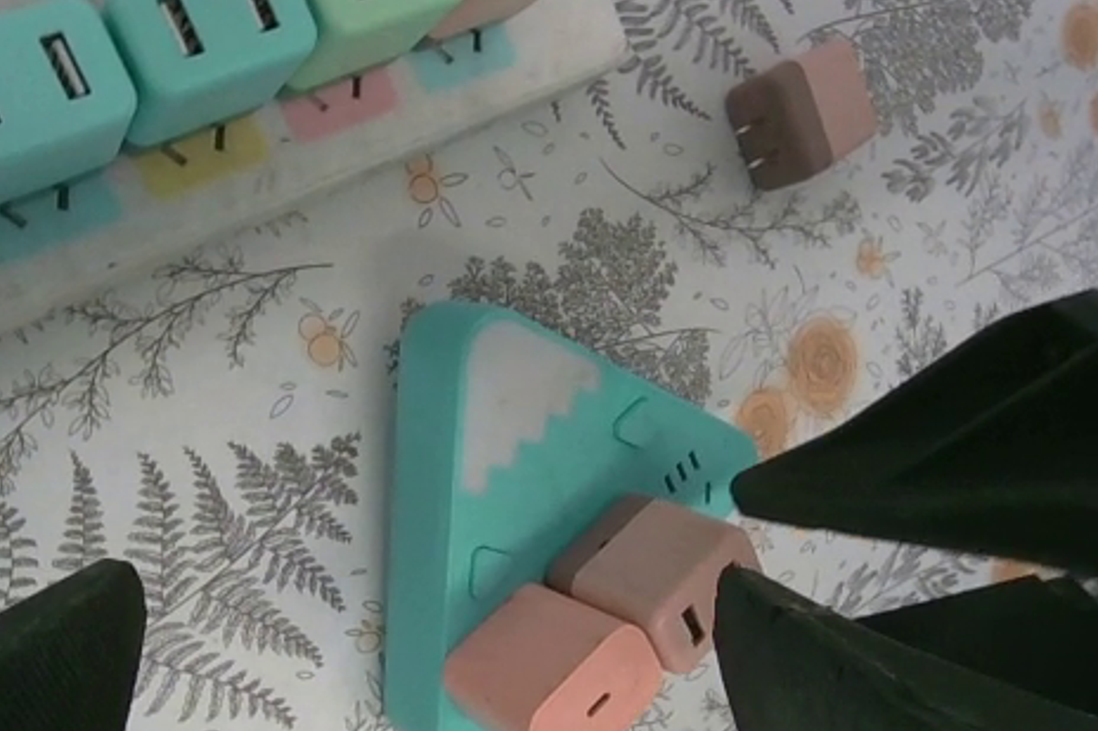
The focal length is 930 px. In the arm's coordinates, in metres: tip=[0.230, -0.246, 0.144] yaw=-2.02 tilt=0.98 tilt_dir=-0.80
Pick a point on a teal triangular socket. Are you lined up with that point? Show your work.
Teal triangular socket: at (486, 464)
Going straight down, the gripper lands at: (217, 541)
Gap right in the image ~ 0.061 m
Gap up in the image ~ 0.021 m
Image right, in the arm's axes = (cos(yaw), sin(yaw)) = (cos(-2.02), sin(-2.02)) = (-0.434, -0.901)
Image up, in the arm's axes = (-sin(yaw), cos(yaw)) = (0.901, -0.434)
Move = gap right * image right + gap up * image up = 0.061 * (-0.434, -0.901) + 0.021 * (0.901, -0.434) = (-0.008, -0.064) m
New position = tip + move = (0.230, -0.246) + (-0.008, -0.064) = (0.222, -0.310) m
Length of the move = sqrt((-0.008)**2 + (-0.064)**2) = 0.064 m
Lined up (within 0.02 m)? 0.064 >= 0.02, so no
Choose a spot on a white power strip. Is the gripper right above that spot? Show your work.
White power strip: at (143, 192)
Going straight down, the gripper lands at: (217, 541)
Gap right in the image ~ -0.029 m
Gap up in the image ~ 0.087 m
Image right, in the arm's axes = (cos(yaw), sin(yaw)) = (cos(-2.02), sin(-2.02)) = (-0.434, -0.901)
Image up, in the arm's axes = (-sin(yaw), cos(yaw)) = (0.901, -0.434)
Move = gap right * image right + gap up * image up = -0.029 * (-0.434, -0.901) + 0.087 * (0.901, -0.434) = (0.091, -0.012) m
New position = tip + move = (0.230, -0.246) + (0.091, -0.012) = (0.321, -0.258) m
Length of the move = sqrt(0.091**2 + (-0.012)**2) = 0.092 m
Lined up (within 0.02 m)? 0.092 >= 0.02, so no
